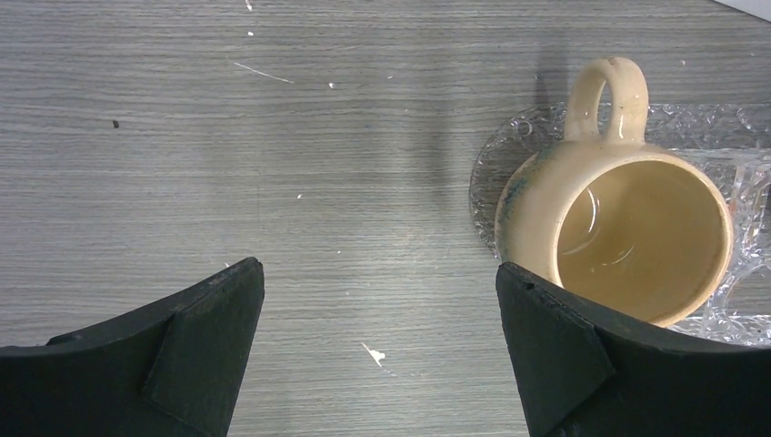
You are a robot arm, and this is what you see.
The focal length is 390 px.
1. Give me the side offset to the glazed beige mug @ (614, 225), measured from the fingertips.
right by 14.8 cm
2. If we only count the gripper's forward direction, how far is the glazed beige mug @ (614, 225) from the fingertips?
7.5 cm
